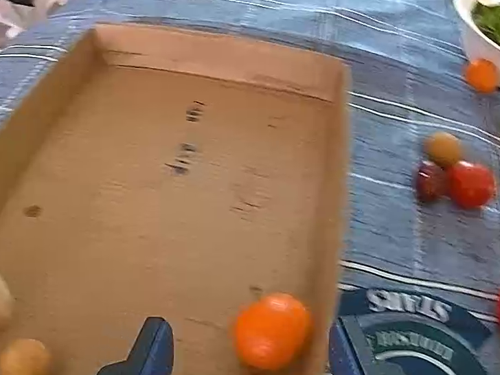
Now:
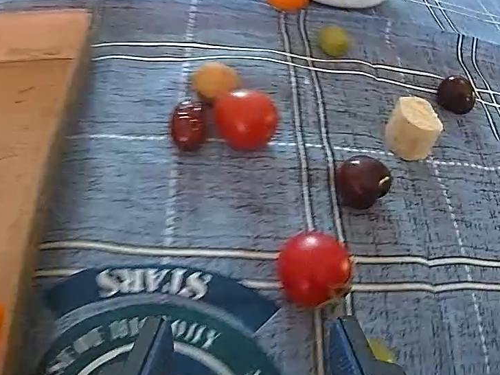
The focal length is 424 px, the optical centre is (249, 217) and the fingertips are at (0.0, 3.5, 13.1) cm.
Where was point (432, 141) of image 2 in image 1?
out of view
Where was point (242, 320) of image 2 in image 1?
[469, 342]
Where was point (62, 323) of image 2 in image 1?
[342, 328]
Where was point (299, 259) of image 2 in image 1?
out of view
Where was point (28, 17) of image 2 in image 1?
[278, 50]
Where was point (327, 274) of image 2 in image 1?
out of view
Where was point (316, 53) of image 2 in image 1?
out of view
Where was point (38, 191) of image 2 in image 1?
[330, 216]
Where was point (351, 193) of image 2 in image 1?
out of view
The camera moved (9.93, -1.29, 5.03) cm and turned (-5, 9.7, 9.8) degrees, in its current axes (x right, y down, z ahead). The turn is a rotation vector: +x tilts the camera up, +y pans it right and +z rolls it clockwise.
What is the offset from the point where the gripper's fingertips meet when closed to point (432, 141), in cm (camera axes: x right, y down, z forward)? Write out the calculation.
Same point in image 1: out of view, so can't triangulate
Estimated depth ~ 23.4 cm
Right of the camera ~ 10.9 cm
Down from the camera ~ -4.6 cm
Offset = (right, down, depth) - fingertips = (10.9, -4.6, 23.4) - (0.0, 3.5, 13.1) = (10.9, -8.1, 10.3) cm
If I closed now, would that point be between the fingertips? no
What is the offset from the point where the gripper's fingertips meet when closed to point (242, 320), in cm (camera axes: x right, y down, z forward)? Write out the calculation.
Same point in image 1: (469, 342)
Lens distortion: too large to triangulate
Estimated depth ~ 18.3 cm
Right of the camera = (x - centre x) * depth / focal length = (242 - 249) * 18.3 / 424 = -0.3 cm
Down from the camera = (y - centre y) * depth / focal length = (320 - 217) * 18.3 / 424 = 4.4 cm
Offset = (right, down, depth) - fingertips = (-0.3, 4.4, 18.3) - (0.0, 3.5, 13.1) = (-0.3, 0.9, 5.2) cm
If I closed now, would that point be between the fingertips? no
